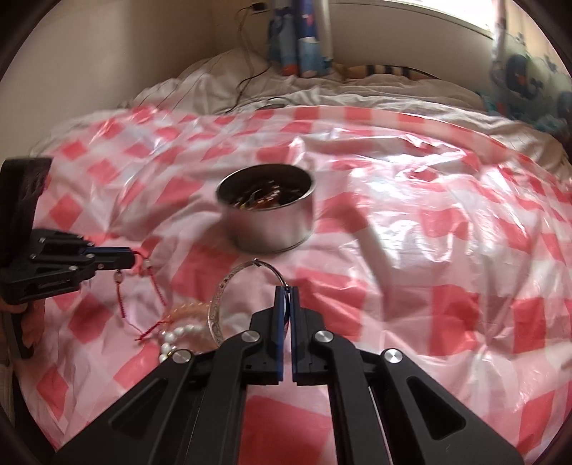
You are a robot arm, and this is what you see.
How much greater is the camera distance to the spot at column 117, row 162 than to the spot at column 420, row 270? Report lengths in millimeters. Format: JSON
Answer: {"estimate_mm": 165}
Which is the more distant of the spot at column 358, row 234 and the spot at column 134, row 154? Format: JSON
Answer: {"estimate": "spot at column 134, row 154"}
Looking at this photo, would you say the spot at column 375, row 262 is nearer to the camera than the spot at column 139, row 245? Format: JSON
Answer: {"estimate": true}
